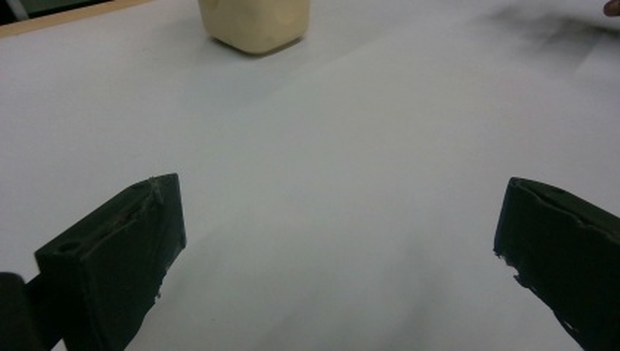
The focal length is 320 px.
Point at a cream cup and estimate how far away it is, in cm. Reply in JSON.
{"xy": [256, 24], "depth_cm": 26.0}
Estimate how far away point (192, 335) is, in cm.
12.4
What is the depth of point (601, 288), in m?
0.062
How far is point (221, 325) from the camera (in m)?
0.127
